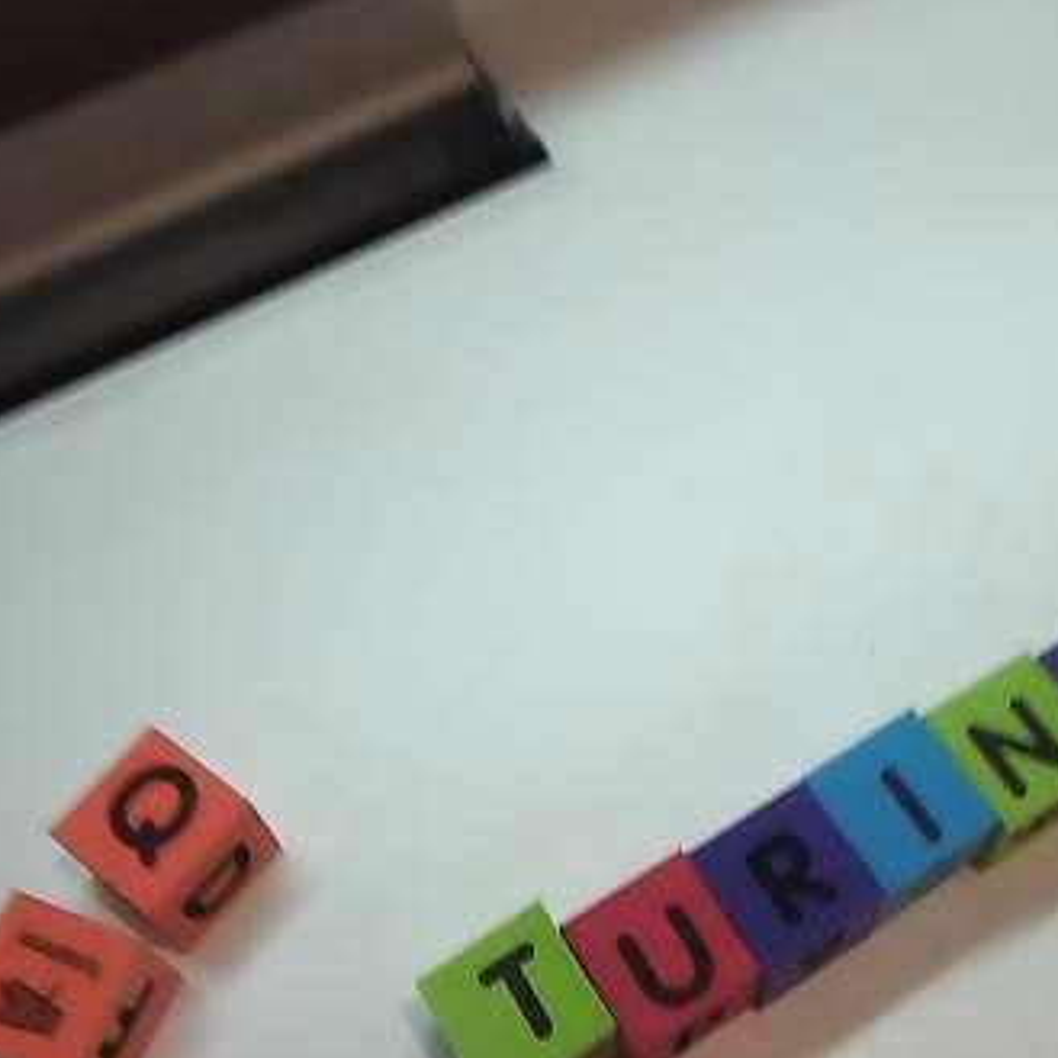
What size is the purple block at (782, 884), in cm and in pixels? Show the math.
Actual size ≈ 5.4 cm
Opposite edges: (742, 822), (829, 957)
Size in pixels = sqrt((829 - 742)^2 + (957 - 822)^2) = 161 px
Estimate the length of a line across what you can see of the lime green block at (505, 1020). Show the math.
Actual size ≈ 5.0 cm
Opposite edges: (453, 1054), (584, 971)
Size in pixels = sqrt((584 - 453)^2 + (1054 - 971)^2) = 155 px
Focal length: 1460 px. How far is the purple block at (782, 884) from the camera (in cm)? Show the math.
Distance = focal length * actual size / size in pixels = 1460 * 5.4 / 161 = 49.0 cm
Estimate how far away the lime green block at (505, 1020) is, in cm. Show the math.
Distance = focal length * actual size / size in pixels = 1460 * 5.0 / 155 = 47.1 cm
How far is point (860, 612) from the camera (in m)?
0.61
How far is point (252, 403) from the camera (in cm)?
66.2
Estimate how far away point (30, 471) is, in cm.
64.7
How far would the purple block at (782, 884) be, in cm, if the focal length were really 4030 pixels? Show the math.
Distance = focal length * actual size / size in pixels = 4030 * 5.4 / 161 = 135.2 cm
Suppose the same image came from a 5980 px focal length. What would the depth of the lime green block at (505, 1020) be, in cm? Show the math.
Distance = focal length * actual size / size in pixels = 5980 * 5.0 / 155 = 192.9 cm
